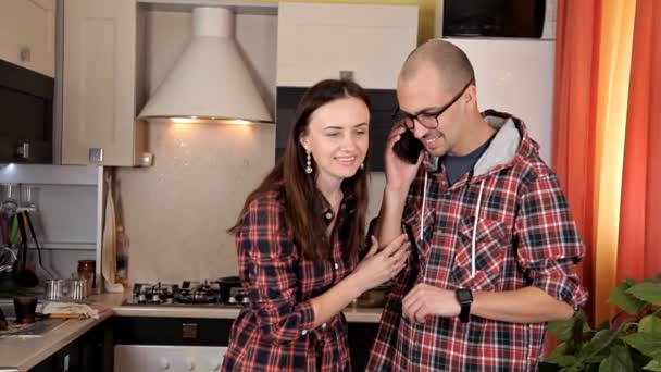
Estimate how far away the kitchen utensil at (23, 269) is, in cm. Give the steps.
Opposite edges: (27, 211), (26, 287)
Real size ≈ 35.4 cm
Apparent size = √((27 - 26)² + (287 - 211)²) = 76 px
Focal length ≈ 790 px
Distance from the camera = focal length · real size / apparent size = 790 · 35.4 / 76 = 368.0 cm
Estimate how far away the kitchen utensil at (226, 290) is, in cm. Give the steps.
Opposite edges: (220, 277), (226, 303)
Real size ≈ 12.0 cm
Apparent size = √((226 - 220)² + (303 - 277)²) = 27 px
Distance from the camera = focal length · real size / apparent size = 790 · 12.0 / 27 = 351.1 cm
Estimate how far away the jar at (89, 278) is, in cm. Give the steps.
Opposite edges: (88, 259), (88, 294)
Real size ≈ 16.5 cm
Apparent size = 294 - 259 = 35 px
Distance from the camera = focal length · real size / apparent size = 790 · 16.5 / 35 = 372.4 cm
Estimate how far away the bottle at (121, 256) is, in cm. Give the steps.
Opposite edges: (122, 225), (121, 283)
Real size ≈ 29.4 cm
Apparent size = √((122 - 121)² + (283 - 225)²) = 58 px
Distance from the camera = focal length · real size / apparent size = 790 · 29.4 / 58 = 400.4 cm
